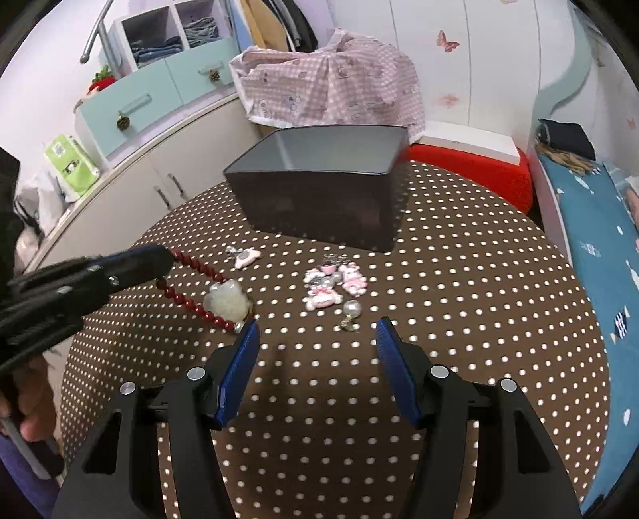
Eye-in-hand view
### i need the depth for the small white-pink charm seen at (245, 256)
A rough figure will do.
21 centimeters

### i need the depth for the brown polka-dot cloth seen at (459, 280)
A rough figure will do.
15 centimeters

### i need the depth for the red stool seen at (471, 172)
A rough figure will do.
94 centimeters

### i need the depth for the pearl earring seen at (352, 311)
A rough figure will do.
15 centimeters

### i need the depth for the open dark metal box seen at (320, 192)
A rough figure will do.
17 centimeters

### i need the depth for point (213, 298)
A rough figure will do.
16 centimeters

